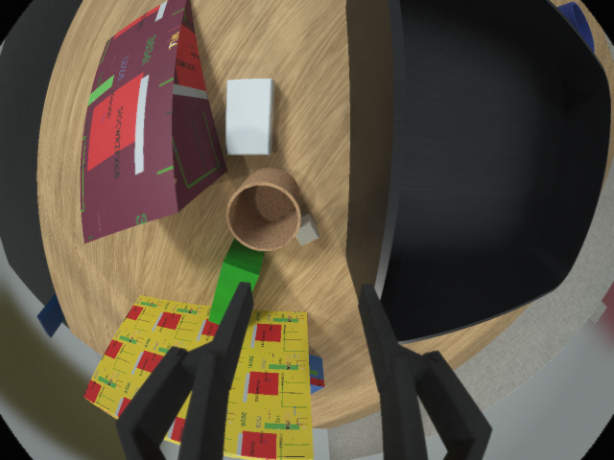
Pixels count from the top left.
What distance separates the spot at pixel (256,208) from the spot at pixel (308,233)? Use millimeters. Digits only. 52
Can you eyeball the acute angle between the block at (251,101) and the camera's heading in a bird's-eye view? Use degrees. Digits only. 7
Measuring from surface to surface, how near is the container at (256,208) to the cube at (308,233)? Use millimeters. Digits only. 5
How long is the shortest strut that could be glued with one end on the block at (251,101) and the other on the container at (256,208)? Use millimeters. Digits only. 13
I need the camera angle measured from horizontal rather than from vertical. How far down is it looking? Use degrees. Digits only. 62
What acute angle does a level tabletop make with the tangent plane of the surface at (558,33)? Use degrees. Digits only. 90
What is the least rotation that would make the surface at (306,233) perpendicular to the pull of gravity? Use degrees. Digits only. 0
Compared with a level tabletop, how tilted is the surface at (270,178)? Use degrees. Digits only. 90
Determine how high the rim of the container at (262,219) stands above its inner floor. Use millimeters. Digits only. 47
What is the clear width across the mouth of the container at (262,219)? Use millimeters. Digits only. 49
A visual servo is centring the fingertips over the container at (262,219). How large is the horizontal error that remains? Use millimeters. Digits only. 37
